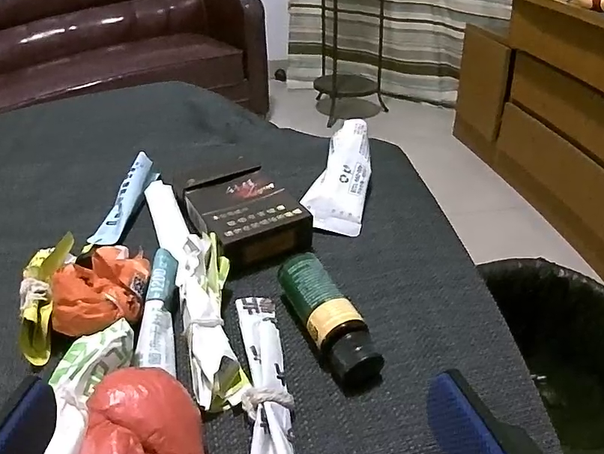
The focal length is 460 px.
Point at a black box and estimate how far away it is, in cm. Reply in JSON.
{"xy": [248, 214], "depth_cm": 24.8}
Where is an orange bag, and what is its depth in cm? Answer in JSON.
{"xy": [92, 300], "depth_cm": 19.0}
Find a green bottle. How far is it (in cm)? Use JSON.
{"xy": [327, 319], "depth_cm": 18.3}
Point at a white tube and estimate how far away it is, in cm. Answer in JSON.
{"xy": [342, 180], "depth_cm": 27.4}
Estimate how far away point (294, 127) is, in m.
1.794
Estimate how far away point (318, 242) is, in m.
0.256
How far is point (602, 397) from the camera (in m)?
0.317
